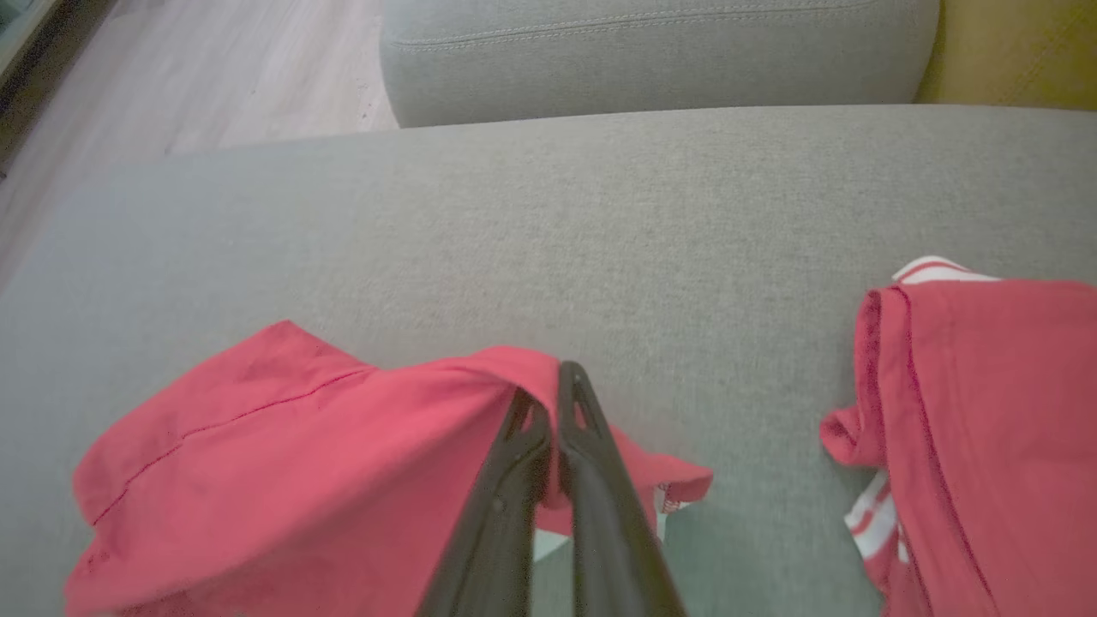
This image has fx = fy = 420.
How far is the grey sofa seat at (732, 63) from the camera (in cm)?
41.8
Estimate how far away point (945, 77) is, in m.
0.365
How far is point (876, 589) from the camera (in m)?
0.168
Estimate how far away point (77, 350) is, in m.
0.340
